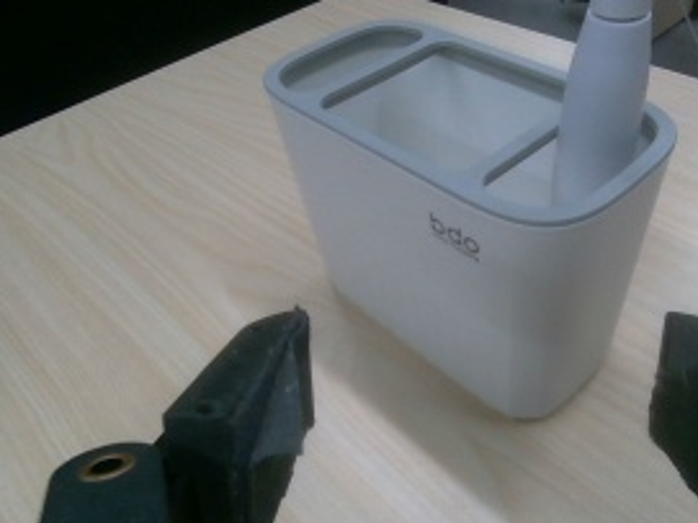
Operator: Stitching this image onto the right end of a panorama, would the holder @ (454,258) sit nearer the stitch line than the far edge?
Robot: no
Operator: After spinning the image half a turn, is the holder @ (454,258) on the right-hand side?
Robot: no
